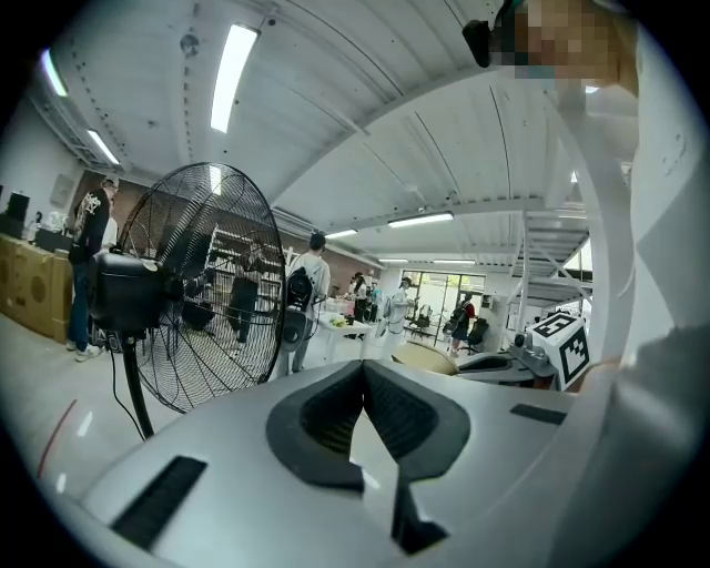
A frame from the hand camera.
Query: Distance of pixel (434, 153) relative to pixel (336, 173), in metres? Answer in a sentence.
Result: That's roughly 1.54 m.
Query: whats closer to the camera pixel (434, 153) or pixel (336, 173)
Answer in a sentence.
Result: Pixel (434, 153) is closer to the camera.
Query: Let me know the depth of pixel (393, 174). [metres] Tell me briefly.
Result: 2.22 m or so.
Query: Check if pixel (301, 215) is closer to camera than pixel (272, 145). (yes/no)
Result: no
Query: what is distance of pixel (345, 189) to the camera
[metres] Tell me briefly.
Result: Roughly 2.89 m from the viewpoint.
